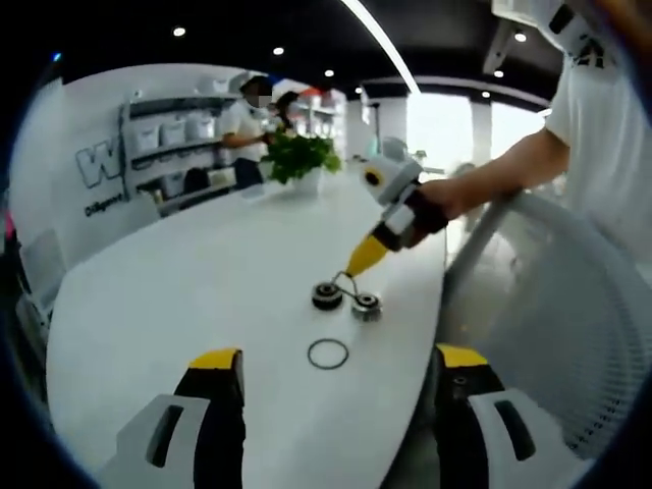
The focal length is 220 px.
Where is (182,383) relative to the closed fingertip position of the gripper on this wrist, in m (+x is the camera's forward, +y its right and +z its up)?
(-0.055, -0.066, 0.003)

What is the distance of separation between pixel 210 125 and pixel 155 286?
220.2 centimetres

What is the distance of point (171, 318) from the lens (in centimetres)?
25.9

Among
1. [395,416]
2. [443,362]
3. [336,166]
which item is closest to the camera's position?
[443,362]

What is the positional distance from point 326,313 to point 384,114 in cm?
555.5

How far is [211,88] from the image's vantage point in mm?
1553

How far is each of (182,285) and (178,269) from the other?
82 millimetres

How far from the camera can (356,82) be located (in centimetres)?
373.2

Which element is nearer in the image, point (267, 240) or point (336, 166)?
point (267, 240)

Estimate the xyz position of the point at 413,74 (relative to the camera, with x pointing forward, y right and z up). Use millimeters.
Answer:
(3098, 1624, 3565)

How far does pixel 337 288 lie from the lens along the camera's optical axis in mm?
303

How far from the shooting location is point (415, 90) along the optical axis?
364.7 cm

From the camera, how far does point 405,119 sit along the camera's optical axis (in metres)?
4.256

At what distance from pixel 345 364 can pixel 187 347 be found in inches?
7.92

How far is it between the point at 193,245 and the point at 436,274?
1.980 ft

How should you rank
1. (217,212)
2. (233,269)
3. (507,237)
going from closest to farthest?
1. (507,237)
2. (233,269)
3. (217,212)

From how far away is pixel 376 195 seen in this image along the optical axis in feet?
0.962

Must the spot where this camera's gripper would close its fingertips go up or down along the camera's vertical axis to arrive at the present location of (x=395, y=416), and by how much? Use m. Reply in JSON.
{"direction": "down", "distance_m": 0.091}

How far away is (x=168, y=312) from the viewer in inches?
10.67

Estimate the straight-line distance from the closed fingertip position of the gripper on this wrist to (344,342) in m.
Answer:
0.130

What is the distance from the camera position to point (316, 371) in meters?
0.201

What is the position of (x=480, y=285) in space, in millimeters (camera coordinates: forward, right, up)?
(260, 214, -51)

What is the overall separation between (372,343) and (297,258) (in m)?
0.245

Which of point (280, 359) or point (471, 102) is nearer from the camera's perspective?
point (280, 359)

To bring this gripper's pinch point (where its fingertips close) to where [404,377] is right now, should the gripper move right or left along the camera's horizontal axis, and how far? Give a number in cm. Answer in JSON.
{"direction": "right", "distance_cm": 7.0}

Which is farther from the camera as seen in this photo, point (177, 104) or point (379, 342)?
point (177, 104)

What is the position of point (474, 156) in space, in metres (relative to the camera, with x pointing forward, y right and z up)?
(3.763, 3.153, 2.105)
